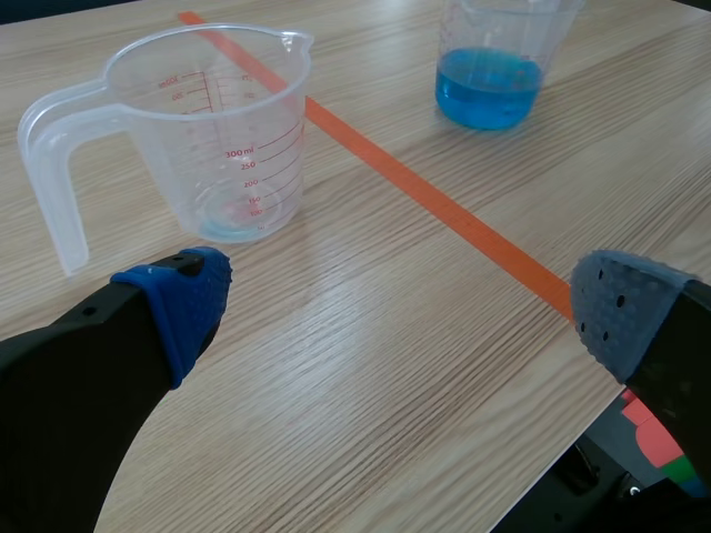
Prompt: distance from camera to the surface at <352, 168>? (Unit: m) Number only.
Response: 0.296

Prompt: How much distance separates the camera from the surface at <298, 264>? (Unit: m) Number only.
Response: 0.236

Prompt: Between the surface at <89, 466> and the surface at <352, 168>, how far is it? (Unit: m) Number only.
Response: 0.251

Prompt: Need depth of the surface at <34, 264> from the camera. (Unit: m) Number only.
Response: 0.229

Prompt: What's the camera depth reading for the surface at <89, 466>? (Unit: m) Number only.
Response: 0.071

Prompt: By how much does the camera's distance to the surface at <127, 147> exceed its distance to the surface at <37, 353>? (Unit: m) Number only.
Response: 0.242

